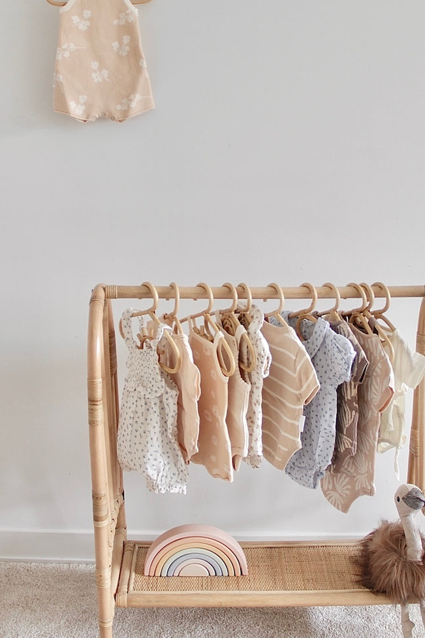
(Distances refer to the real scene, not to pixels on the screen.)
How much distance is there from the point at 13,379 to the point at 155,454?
2.19ft

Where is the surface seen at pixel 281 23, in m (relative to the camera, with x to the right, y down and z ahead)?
(0.18, -0.79, 1.75)

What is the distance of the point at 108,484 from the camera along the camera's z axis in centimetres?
167

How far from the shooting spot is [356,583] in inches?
69.4

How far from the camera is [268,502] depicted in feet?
6.89

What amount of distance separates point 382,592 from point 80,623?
0.78 meters

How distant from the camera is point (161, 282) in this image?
76.6 inches

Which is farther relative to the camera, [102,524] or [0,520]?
[0,520]

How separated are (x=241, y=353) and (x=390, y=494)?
85 cm

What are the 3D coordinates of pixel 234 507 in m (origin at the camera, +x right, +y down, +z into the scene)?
(0.07, 0.55, 2.11)

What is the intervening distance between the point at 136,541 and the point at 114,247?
80 centimetres

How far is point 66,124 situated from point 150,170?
0.26 metres

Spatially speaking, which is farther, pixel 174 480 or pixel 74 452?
pixel 74 452

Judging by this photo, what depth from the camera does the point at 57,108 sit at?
1.74m

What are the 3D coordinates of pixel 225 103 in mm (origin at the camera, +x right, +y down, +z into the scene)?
(35, -584, 1805)

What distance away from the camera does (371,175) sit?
6.09ft

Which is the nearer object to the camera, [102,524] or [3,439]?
[102,524]

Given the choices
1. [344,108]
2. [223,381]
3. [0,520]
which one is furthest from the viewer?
[0,520]

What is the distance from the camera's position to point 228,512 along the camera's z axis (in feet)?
6.94

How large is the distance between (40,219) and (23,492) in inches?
32.3

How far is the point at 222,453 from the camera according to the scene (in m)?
1.55

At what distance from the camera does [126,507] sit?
2.11 metres

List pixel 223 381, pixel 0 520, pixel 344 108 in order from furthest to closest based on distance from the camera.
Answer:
pixel 0 520 > pixel 344 108 > pixel 223 381
